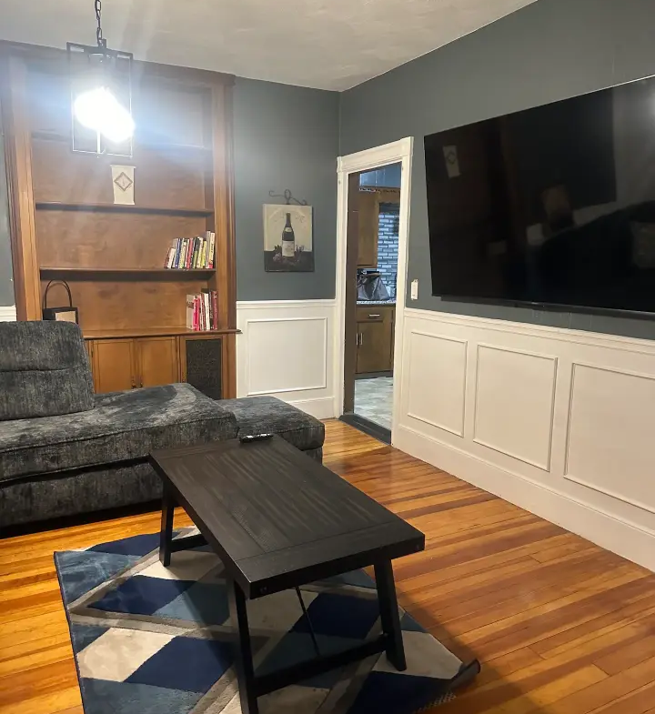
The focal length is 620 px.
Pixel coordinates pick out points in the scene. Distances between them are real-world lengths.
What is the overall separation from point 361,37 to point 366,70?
24.6 inches

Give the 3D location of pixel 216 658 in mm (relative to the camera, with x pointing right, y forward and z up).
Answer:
(-353, 1963, -961)

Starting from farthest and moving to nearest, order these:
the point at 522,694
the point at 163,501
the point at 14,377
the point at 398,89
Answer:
the point at 398,89, the point at 14,377, the point at 163,501, the point at 522,694

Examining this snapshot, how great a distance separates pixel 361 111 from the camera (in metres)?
4.41

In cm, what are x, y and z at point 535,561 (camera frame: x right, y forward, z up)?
(91, 269, -89)

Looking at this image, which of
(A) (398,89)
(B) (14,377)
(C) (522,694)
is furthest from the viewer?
(A) (398,89)

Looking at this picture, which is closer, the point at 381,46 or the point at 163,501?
the point at 163,501

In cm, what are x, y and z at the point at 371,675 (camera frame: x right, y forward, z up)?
(14, 190, -98)

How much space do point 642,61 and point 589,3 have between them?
428 mm

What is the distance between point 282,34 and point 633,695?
11.3ft

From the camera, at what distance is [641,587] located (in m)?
2.49

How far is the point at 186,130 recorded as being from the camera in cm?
434

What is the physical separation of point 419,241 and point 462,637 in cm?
246

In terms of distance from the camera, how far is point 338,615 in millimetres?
2215

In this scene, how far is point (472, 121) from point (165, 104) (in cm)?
213

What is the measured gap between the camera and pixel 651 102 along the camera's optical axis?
2.36 meters

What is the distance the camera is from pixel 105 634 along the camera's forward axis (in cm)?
207

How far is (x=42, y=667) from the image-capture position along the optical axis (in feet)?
6.37

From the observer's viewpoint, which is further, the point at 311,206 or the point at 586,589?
the point at 311,206

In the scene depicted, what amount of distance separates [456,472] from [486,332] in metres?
0.89

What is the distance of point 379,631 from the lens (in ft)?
6.97

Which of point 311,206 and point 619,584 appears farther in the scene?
point 311,206

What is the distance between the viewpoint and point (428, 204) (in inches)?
143
